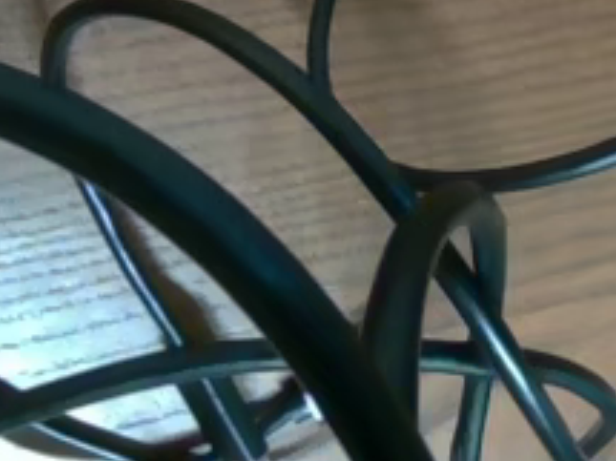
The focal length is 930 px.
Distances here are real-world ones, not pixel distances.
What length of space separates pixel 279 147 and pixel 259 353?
1.96 inches

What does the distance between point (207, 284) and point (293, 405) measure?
40 mm

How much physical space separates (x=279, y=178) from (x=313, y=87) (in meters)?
0.024

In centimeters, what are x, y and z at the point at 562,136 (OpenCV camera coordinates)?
(7.1, -2.6, 25.1)

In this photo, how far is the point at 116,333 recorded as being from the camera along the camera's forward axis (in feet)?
0.740

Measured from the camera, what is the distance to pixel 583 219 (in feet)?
0.853

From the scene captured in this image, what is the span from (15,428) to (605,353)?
16.5 cm

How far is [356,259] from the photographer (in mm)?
240

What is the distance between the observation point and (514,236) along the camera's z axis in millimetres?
254

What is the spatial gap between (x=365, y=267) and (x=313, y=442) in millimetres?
49

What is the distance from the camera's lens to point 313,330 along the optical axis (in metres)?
0.076

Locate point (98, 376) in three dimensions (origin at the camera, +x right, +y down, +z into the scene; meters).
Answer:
(-0.047, 0.034, 0.225)

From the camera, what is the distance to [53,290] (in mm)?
218

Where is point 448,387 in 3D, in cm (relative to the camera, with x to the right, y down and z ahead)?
(4.0, 4.4, 25.9)

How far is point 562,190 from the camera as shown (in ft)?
0.838

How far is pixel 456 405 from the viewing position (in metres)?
0.260

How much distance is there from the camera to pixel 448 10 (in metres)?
0.231
